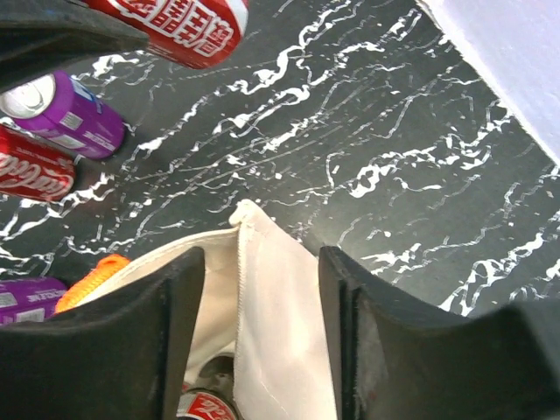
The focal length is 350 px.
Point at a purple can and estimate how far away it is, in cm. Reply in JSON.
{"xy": [53, 107], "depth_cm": 29.9}
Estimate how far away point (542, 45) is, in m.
0.323
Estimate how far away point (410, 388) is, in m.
0.063
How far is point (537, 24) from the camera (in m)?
0.315
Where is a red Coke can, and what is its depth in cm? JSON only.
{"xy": [36, 171], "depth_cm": 34.0}
